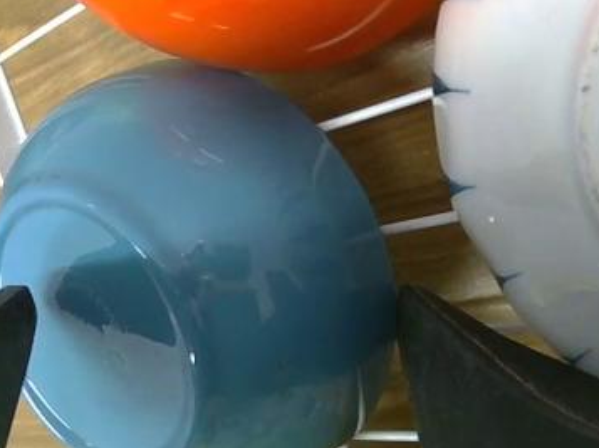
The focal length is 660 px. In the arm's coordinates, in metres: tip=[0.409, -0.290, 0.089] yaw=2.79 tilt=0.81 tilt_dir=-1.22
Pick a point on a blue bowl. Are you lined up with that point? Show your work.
Blue bowl: pixel (193, 289)
Where the gripper would land if it went straight down: (211, 303)
Error right in the picture ~ 0.009 m, after correcting for the viewing angle (in raw pixels, the point is left of the landing spot)
Error up in the picture ~ 0.012 m
Picture right, in the arm's axes = (cos(yaw), sin(yaw)) = (cos(2.79), sin(2.79)) = (-0.939, 0.344)
Picture up, in the arm's axes = (-sin(yaw), cos(yaw)) = (-0.344, -0.939)
Move = error right * picture right + error up * picture up = 0.009 * (-0.939, 0.344) + 0.012 * (-0.344, -0.939) = (-0.013, -0.008) m
Goal = tip + move = (0.409, -0.290) + (-0.013, -0.008) = (0.396, -0.298) m
Distance to move = sqrt((-0.013)**2 + (-0.008)**2) = 0.015 m
Lined up (within 0.02 m)? 0.015 < 0.02, so yes
